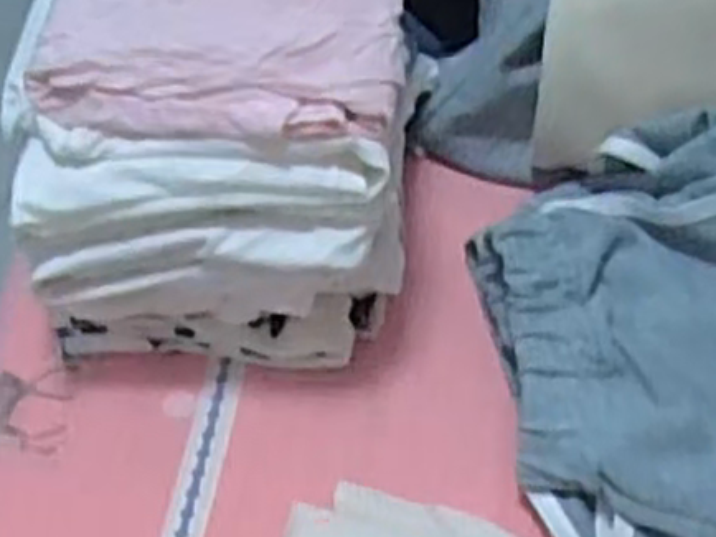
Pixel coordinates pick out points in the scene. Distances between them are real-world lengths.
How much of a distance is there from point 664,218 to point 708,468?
0.16 meters

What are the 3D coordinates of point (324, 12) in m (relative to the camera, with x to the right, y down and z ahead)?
(-0.018, -0.132, 0.634)

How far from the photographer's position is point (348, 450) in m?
0.67

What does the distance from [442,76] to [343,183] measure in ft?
0.69

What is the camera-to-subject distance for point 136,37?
24.78 inches

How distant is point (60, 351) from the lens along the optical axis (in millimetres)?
703

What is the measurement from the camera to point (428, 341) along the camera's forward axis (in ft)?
2.33

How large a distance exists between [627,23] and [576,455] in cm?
25.4

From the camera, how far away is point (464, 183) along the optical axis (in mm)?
783

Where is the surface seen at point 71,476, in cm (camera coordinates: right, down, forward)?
(-15.7, 11.4, 65.8)

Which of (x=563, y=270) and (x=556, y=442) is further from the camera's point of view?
(x=563, y=270)

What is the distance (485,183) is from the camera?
0.78 meters

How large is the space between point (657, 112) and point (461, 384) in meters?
0.19

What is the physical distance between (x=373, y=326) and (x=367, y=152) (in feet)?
0.47

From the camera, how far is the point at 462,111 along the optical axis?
772 millimetres

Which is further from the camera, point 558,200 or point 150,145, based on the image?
point 558,200

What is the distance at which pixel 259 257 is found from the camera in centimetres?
62.2

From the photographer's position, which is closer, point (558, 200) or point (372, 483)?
point (372, 483)

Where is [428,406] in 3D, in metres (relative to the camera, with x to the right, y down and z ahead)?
(0.039, 0.077, 0.685)

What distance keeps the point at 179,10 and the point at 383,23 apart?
0.352ft

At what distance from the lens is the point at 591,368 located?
650 mm
